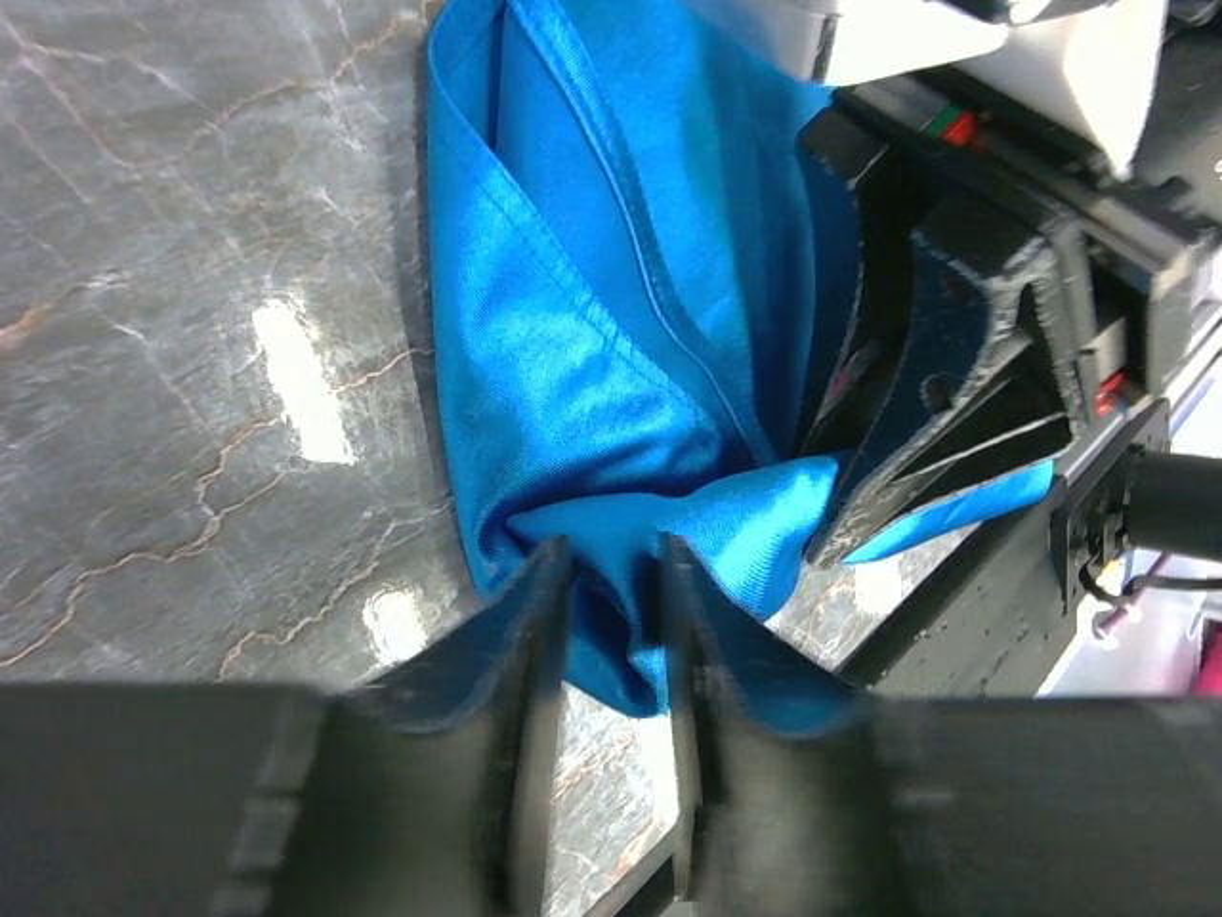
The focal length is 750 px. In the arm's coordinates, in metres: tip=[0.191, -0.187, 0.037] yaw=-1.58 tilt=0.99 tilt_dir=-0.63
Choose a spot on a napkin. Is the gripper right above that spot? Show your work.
Napkin: pixel (573, 383)
Where the gripper would land: (610, 554)
Gap right in the image ~ 0.010 m (measured parallel to the ground, though from here the point appears left of the landing spot)
Gap up in the image ~ 0.033 m
Image right, in the arm's axes = (cos(yaw), sin(yaw)) = (cos(-1.58), sin(-1.58)) = (-0.009, -1.000)
Image up, in the arm's axes = (-sin(yaw), cos(yaw)) = (1.000, -0.009)
Move = gap right * image right + gap up * image up = 0.010 * (-0.009, -1.000) + 0.033 * (1.000, -0.009) = (0.033, -0.010) m
New position = tip + move = (0.191, -0.187) + (0.033, -0.010) = (0.224, -0.197) m
Length of the move = sqrt(0.033**2 + (-0.010)**2) = 0.034 m
Lined up (within 0.02 m)? 0.034 >= 0.02, so no
